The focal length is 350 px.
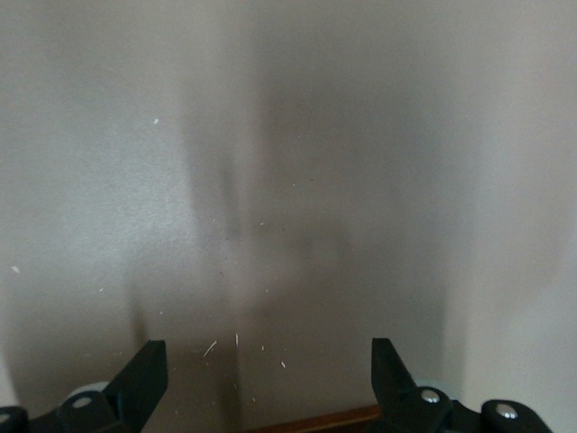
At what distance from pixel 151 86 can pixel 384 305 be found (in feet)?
0.828

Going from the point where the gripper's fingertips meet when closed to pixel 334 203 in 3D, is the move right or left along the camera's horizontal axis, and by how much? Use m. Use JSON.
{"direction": "right", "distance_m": 0.045}

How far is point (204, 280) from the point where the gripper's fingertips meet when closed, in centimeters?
12.4

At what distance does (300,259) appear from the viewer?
28.3 cm

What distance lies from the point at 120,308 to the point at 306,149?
0.614 feet

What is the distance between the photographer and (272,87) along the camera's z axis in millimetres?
248

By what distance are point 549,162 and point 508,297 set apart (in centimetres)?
12.7

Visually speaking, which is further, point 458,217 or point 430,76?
point 458,217

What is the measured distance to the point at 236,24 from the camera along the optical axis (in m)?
0.234

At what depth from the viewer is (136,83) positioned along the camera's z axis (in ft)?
0.761

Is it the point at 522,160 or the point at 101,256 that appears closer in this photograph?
the point at 101,256

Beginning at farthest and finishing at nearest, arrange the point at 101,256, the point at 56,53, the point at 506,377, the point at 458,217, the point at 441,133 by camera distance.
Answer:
the point at 506,377 > the point at 458,217 > the point at 441,133 > the point at 101,256 > the point at 56,53

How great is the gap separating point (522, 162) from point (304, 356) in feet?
0.828

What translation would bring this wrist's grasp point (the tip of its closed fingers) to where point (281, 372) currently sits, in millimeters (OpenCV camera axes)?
(2, 70, 140)

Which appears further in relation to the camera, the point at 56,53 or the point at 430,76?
the point at 430,76

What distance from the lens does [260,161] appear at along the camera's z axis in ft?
0.850

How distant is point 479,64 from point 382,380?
0.255 meters

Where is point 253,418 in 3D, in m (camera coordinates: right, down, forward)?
(-0.034, 0.177, 0.310)

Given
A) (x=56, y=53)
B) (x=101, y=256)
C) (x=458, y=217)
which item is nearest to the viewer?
(x=56, y=53)

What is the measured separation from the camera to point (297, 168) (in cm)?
26.5

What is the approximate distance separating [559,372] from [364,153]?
1.044 ft

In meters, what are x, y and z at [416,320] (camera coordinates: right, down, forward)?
(0.114, 0.091, 0.317)

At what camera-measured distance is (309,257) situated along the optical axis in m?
0.284

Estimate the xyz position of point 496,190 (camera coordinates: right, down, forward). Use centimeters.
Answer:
(17.7, -2.6, 30.0)

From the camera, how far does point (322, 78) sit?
25.3 cm

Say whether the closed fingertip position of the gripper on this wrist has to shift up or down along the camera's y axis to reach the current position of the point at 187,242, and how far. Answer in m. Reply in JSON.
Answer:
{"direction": "up", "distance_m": 0.046}

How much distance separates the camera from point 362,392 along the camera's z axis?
32.6 cm
